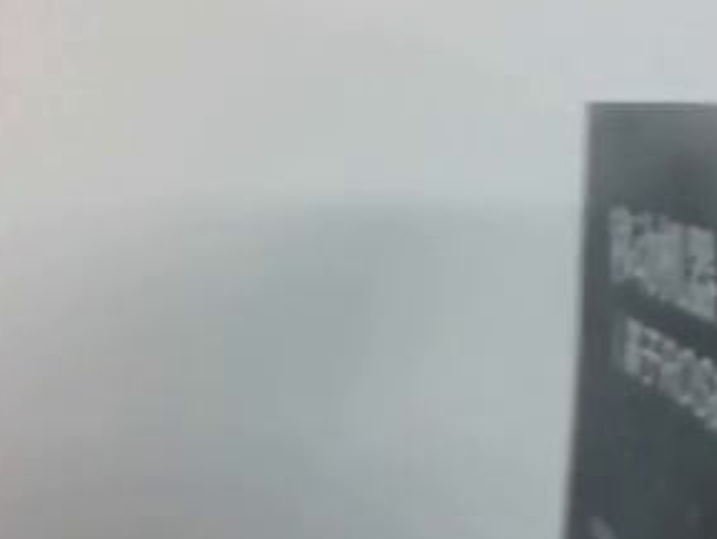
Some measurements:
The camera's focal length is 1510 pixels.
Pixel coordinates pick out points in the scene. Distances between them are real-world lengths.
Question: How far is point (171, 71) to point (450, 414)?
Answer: 0.112 meters

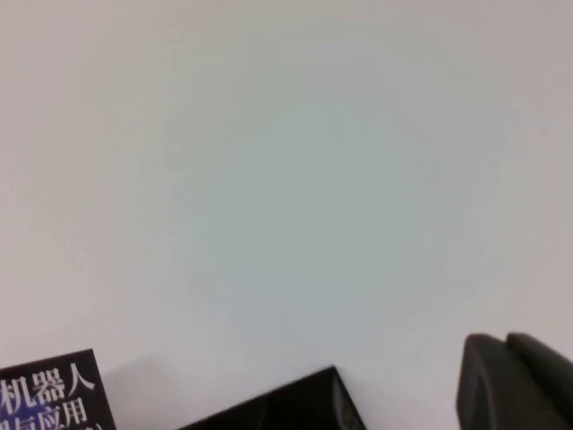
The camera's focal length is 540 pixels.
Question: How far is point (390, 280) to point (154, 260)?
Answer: 0.270 meters

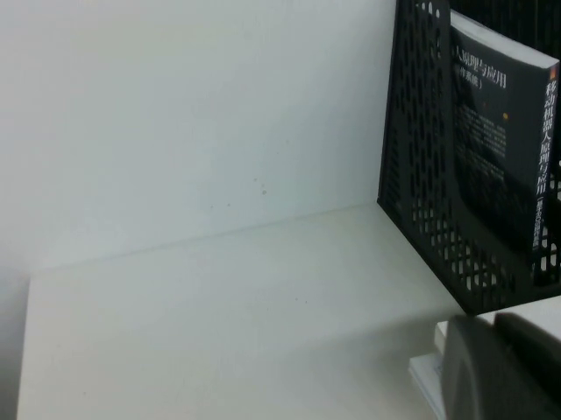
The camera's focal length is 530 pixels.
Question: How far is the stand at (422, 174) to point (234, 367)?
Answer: 0.284 meters

